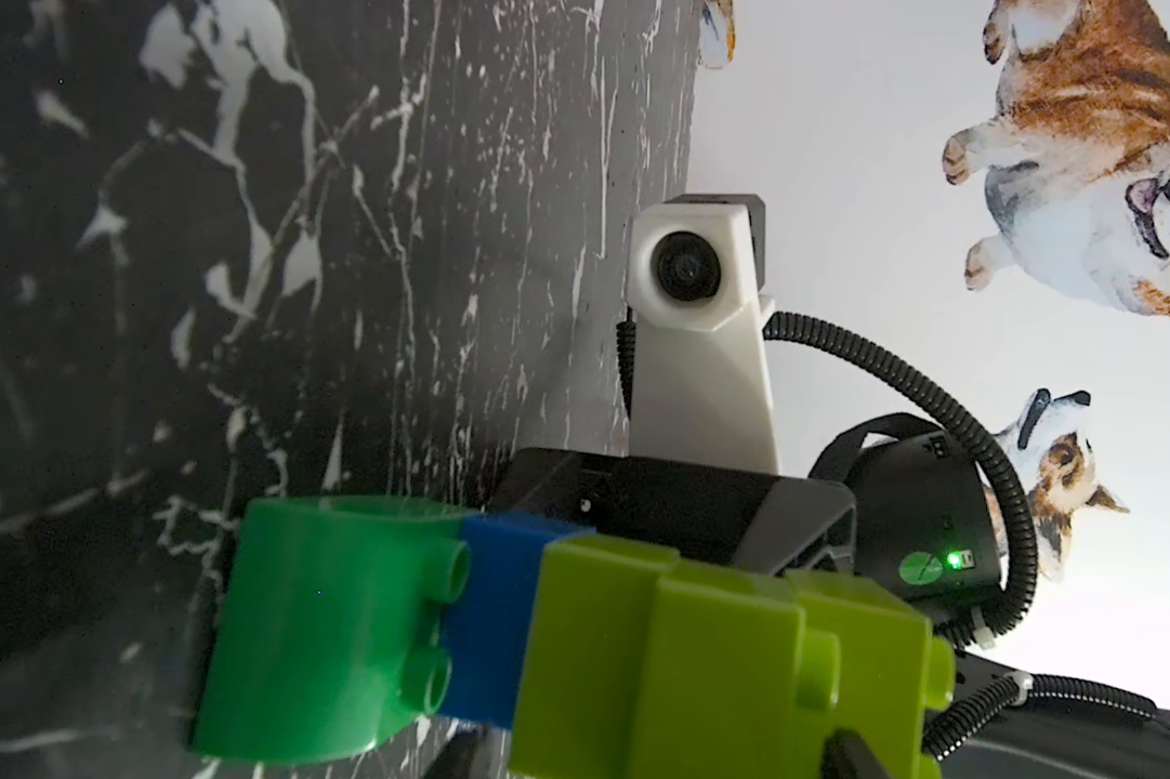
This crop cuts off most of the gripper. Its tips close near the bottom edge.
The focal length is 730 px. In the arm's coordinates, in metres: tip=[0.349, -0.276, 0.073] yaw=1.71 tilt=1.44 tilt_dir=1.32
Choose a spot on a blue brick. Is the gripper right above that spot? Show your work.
Blue brick: at (502, 621)
Spot straight below the gripper: (660, 770)
Error right in the picture ~ 0.018 m, ignoring height (the point only appears left of the landing spot because of the viewpoint)
Error up in the picture ~ -0.007 m, ignoring height (the point only appears above the landing spot because of the viewpoint)
Picture right, in the arm's axes = (cos(yaw), sin(yaw)) = (cos(1.71), sin(1.71)) = (-0.139, 0.990)
Picture up, in the arm's axes = (-sin(yaw), cos(yaw)) = (-0.990, -0.139)
Move = error right * picture right + error up * picture up = 0.018 * (-0.139, 0.990) + (-0.007) * (-0.990, -0.139) = (0.004, 0.019) m
New position = tip + move = (0.349, -0.276) + (0.004, 0.019) = (0.353, -0.257) m
Length of the move = sqrt(0.004**2 + 0.019**2) = 0.019 m
Lined up (within 0.02 m)? 0.019 < 0.02, so yes
